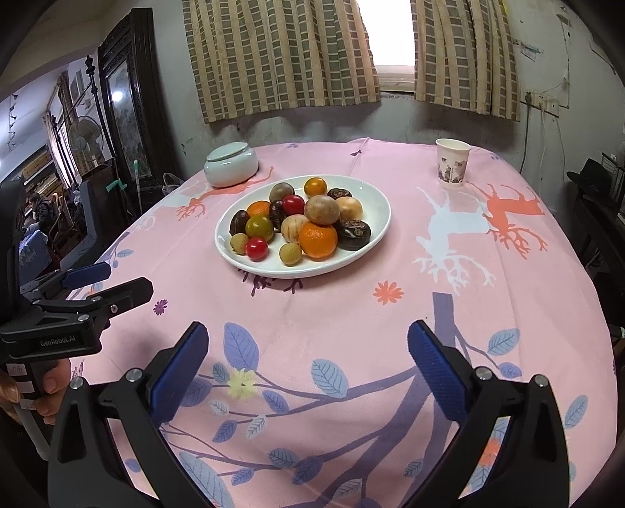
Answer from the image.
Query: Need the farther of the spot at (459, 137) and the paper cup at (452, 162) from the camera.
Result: spot at (459, 137)
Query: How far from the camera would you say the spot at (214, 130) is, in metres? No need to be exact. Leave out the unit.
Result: 1.20
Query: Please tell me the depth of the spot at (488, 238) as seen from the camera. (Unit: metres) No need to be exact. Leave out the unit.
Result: 0.27
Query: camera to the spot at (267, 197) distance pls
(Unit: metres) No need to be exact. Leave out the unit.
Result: 0.42
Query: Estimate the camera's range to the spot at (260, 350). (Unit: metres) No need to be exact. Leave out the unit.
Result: 0.22
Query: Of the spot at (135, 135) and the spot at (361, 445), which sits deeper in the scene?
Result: spot at (135, 135)
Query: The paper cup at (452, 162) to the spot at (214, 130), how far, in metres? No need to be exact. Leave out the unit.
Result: 1.31
